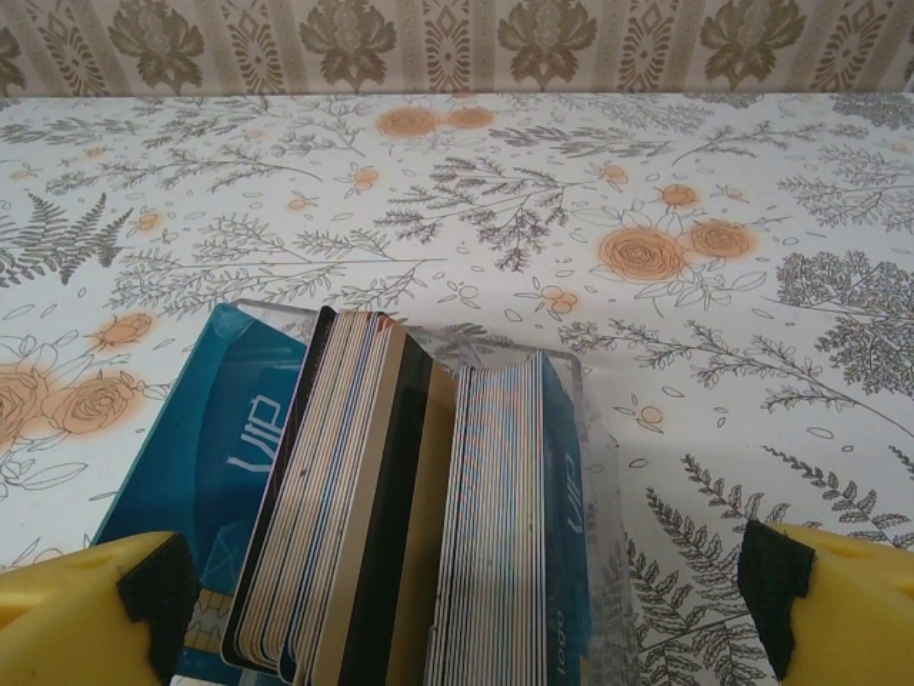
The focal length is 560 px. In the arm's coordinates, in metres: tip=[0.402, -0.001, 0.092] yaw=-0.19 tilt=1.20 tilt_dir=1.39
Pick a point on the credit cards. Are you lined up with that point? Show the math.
Credit cards: at (427, 499)
Going straight down, the gripper lands at: (471, 600)
Error right in the image ≈ -0.009 m
Error up in the image ≈ 0.023 m
Image right, in the arm's axes = (cos(yaw), sin(yaw)) = (cos(-0.19), sin(-0.19)) = (0.982, -0.189)
Image up, in the arm's axes = (-sin(yaw), cos(yaw)) = (0.189, 0.982)
Move = error right * image right + error up * image up = -0.009 * (0.982, -0.189) + 0.023 * (0.189, 0.982) = (-0.004, 0.024) m
Target = tip + move = (0.402, -0.001) + (-0.004, 0.024) = (0.398, 0.023) m
Length of the move = sqrt((-0.004)^2 + 0.024^2) = 0.024 m
Lined up (within 0.02 m)? 0.024 >= 0.02, so no
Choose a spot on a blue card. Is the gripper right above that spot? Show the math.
Blue card: at (214, 445)
Going straight down, the gripper lands at: (471, 600)
Error right in the image ≈ -0.060 m
Error up in the image ≈ 0.034 m
Image right, in the arm's axes = (cos(yaw), sin(yaw)) = (cos(-0.19), sin(-0.19)) = (0.982, -0.189)
Image up, in the arm's axes = (-sin(yaw), cos(yaw)) = (0.189, 0.982)
Move = error right * image right + error up * image up = -0.060 * (0.982, -0.189) + 0.034 * (0.189, 0.982) = (-0.052, 0.045) m
Target = tip + move = (0.402, -0.001) + (-0.052, 0.045) = (0.350, 0.044) m
Length of the move = sqrt((-0.052)^2 + 0.045^2) = 0.069 m
Lined up (within 0.02 m)? 0.069 >= 0.02, so no
